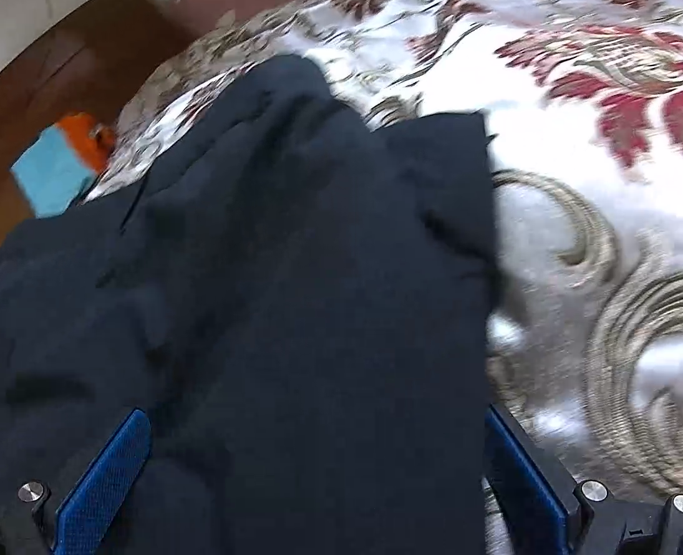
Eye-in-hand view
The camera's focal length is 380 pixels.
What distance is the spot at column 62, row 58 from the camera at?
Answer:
About 851 mm
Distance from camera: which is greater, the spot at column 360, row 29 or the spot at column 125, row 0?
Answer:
The spot at column 125, row 0
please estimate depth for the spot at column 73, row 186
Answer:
About 802 mm
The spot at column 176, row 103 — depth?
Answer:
About 453 mm
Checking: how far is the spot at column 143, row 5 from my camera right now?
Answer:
About 1012 mm
